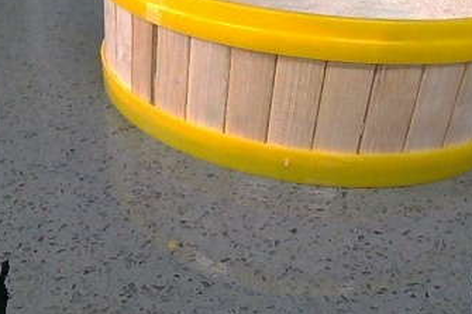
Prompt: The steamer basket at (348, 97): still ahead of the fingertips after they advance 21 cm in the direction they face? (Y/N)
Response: N.

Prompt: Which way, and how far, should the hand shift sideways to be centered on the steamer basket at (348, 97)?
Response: 5.2 cm right.

